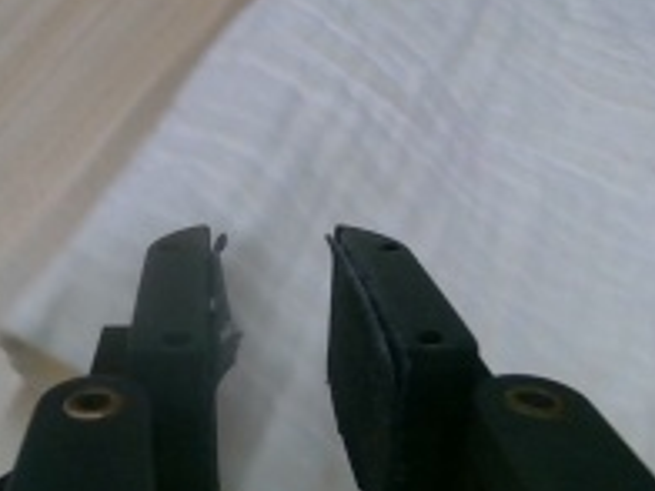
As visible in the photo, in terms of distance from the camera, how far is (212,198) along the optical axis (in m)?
0.152

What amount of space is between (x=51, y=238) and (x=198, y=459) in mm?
82

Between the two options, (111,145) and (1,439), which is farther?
(111,145)

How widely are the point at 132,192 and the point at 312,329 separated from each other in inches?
1.88

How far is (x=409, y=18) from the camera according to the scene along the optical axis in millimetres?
195

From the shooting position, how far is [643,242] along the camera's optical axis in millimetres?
185

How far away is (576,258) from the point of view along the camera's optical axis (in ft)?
0.580

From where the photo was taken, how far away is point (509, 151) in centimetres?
18.7

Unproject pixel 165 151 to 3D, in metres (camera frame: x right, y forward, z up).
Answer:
(-0.036, 0.156, 0.021)

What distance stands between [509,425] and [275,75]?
0.394 ft

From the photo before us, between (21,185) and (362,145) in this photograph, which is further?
(362,145)

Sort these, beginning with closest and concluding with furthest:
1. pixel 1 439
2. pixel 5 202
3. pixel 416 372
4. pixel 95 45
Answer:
pixel 416 372
pixel 1 439
pixel 5 202
pixel 95 45

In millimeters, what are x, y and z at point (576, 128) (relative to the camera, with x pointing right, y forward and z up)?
(62, 197, 30)

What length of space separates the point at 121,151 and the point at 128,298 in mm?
39

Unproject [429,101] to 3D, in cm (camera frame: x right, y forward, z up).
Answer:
(2.4, 18.4, 3.5)

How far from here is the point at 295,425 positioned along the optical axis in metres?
0.131

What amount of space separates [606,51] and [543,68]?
0.024 metres

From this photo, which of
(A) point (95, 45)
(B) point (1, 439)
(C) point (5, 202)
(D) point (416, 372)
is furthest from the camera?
(A) point (95, 45)

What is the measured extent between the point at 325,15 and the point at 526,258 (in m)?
0.077

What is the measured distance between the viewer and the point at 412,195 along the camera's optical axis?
0.559 feet

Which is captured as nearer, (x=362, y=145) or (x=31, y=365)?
(x=31, y=365)

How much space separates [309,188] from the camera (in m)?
0.160

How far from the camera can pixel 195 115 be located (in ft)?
0.532
